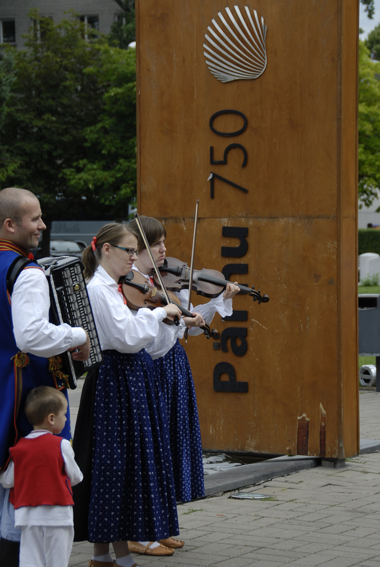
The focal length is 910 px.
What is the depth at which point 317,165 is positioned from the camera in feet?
22.8

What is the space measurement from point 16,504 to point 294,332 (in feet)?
12.3

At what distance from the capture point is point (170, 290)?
5612 mm

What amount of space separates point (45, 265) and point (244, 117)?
366 cm

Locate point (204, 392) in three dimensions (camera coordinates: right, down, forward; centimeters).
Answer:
(11, 88, 740)

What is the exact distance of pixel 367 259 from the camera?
33.7 m

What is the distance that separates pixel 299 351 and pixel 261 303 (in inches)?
19.0

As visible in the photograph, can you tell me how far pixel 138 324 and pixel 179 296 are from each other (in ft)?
3.99

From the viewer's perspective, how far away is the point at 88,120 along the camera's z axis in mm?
41092

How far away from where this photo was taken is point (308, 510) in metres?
5.90

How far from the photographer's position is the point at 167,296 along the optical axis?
4975 mm

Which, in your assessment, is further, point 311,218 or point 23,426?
point 311,218

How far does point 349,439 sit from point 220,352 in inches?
47.8

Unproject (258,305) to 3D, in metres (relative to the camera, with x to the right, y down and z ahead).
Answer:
(0.54, 0.18, 7.22)

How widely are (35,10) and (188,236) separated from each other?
36.5 metres

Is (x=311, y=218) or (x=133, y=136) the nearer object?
(x=311, y=218)

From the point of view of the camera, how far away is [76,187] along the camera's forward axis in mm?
39610

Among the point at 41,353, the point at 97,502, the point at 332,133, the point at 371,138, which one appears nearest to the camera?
the point at 41,353

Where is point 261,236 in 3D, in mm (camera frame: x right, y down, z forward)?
(568, -369, 7186)

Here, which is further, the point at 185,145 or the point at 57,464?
the point at 185,145

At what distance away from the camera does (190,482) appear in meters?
5.18

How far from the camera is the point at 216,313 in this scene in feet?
24.3

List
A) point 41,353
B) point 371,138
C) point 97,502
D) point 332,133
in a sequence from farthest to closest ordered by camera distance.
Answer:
point 371,138 > point 332,133 > point 97,502 > point 41,353
